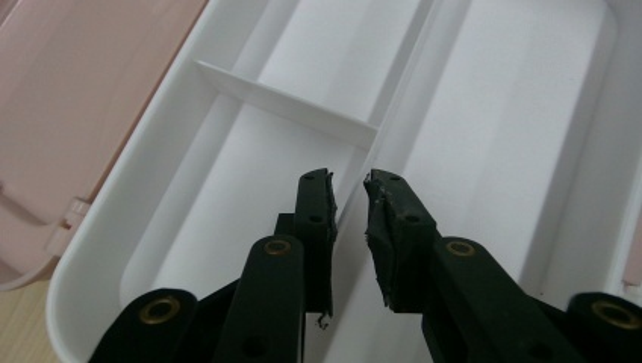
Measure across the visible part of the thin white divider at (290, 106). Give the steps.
Actual size ≈ 9.2 cm
Endpoints: (200, 70), (373, 139)
Size in pixels = √((373 − 200)² + (139 − 70)²) = 186 px
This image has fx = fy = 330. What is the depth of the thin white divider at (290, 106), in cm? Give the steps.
Distance = focal length × actual size / size in pixels = 330 × 9.2 / 186 = 16.3 cm
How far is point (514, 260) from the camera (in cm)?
15.5
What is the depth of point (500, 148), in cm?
16.7
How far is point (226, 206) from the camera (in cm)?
16.9
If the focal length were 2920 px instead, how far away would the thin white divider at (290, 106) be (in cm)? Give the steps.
Distance = focal length × actual size / size in pixels = 2920 × 9.2 / 186 = 144.4 cm
